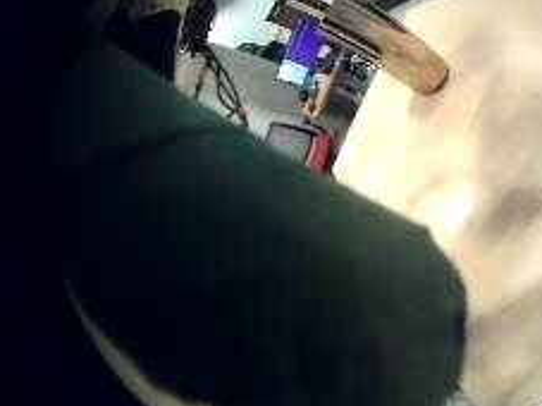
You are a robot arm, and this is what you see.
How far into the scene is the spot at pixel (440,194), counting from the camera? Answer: 20.6 cm
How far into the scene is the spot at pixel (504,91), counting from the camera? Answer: 6.5 cm
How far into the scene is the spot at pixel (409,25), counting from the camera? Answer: 28.5 cm
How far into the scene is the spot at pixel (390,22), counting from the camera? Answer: 15.4 cm
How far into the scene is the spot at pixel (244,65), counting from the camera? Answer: 199.7 cm
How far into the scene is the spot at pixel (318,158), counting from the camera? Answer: 170.6 cm
